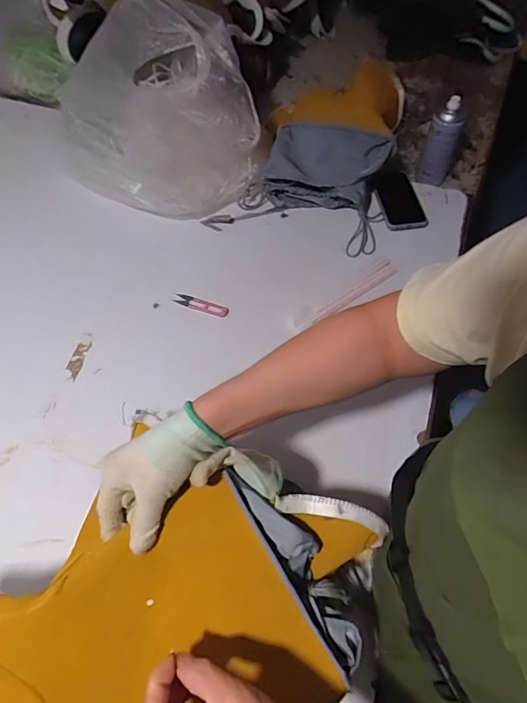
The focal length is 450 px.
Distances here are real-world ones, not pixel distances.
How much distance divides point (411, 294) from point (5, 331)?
69.1 centimetres

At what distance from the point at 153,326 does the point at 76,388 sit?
16.3 cm

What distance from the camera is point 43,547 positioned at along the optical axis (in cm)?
60.5

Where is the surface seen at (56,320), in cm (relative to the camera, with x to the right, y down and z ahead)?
(-35.6, -5.4, 77.4)

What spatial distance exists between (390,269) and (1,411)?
0.699 metres

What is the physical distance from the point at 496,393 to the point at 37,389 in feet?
2.197

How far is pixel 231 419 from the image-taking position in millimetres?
405

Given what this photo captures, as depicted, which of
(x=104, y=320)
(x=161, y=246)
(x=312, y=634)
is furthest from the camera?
(x=161, y=246)

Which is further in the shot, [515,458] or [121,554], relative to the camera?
[121,554]

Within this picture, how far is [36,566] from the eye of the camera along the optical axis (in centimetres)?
59.2

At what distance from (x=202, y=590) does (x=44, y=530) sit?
332 mm

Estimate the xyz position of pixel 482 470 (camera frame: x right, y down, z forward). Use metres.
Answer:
(0.134, 0.073, 0.275)

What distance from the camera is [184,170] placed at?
82.1 cm

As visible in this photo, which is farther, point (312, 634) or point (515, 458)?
point (312, 634)

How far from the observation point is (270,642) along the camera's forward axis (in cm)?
38.4

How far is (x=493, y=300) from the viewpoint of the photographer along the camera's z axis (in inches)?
12.33

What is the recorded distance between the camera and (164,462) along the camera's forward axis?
1.258 ft

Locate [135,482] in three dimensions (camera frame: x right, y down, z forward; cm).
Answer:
(-11.0, 11.3, 38.7)

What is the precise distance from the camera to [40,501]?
634 millimetres

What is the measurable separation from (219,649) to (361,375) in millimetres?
261

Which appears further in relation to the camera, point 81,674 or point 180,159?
point 180,159

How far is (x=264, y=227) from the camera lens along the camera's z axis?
2.901 feet

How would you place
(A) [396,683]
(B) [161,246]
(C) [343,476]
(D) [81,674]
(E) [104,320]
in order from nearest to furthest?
(D) [81,674] → (A) [396,683] → (C) [343,476] → (E) [104,320] → (B) [161,246]
